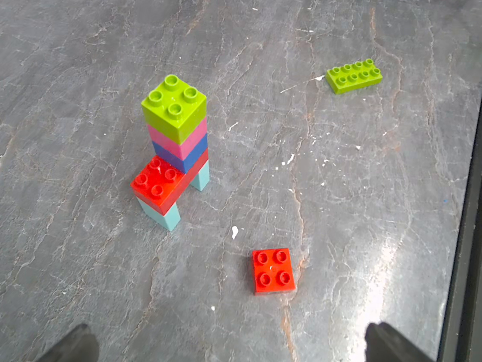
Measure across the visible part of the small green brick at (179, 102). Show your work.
True size ≈ 3.6 cm
Endpoints: (156, 129), (192, 87)
Size in the image = sqrt((192 - 156)^2 + (129 - 87)^2) = 55 px
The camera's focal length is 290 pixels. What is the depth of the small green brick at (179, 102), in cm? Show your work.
Depth = focal length * true size / size in the image = 290 * 3.6 / 55 = 19.0 cm
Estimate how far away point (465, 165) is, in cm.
31.6
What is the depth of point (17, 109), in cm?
32.9
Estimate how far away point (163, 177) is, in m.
0.230
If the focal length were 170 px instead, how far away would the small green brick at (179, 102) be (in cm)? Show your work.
Depth = focal length * true size / size in the image = 170 * 3.6 / 55 = 11.1 cm
